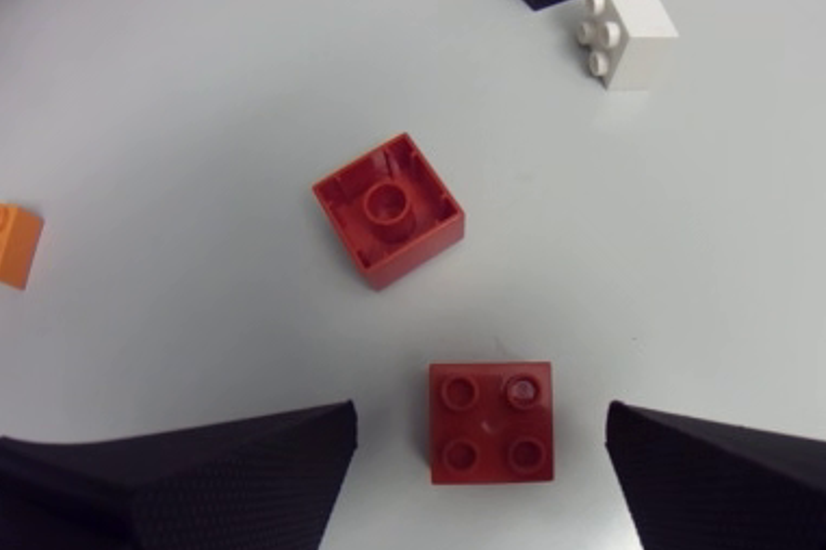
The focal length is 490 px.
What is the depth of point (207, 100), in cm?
16.3
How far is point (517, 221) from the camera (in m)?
0.155
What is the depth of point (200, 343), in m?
0.140
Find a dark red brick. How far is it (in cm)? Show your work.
Pixel: (488, 425)
Edges: (431, 425), (552, 422)
Apparent size = √((552 - 431)² + (425 - 422)²) = 121 px
Actual size ≈ 3.1 cm
Depth = focal length × actual size / apparent size = 490 × 3.1 / 121 = 12.6 cm
